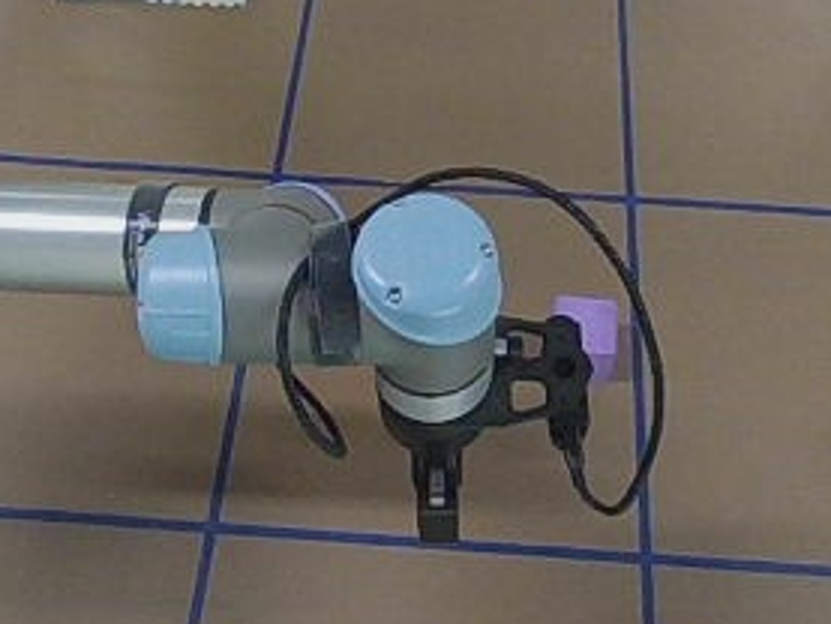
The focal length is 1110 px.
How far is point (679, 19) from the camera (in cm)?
140.1
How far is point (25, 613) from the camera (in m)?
0.976
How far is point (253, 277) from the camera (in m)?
0.583
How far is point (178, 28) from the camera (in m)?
1.376
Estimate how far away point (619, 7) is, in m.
1.406
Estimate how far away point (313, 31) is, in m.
1.378
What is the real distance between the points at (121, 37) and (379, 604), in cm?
76.3
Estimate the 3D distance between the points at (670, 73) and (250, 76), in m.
0.509
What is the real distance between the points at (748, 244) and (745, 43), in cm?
30.3
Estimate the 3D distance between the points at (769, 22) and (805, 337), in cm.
45.1
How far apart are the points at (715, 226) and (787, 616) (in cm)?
41.8
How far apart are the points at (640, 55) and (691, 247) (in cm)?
28.1
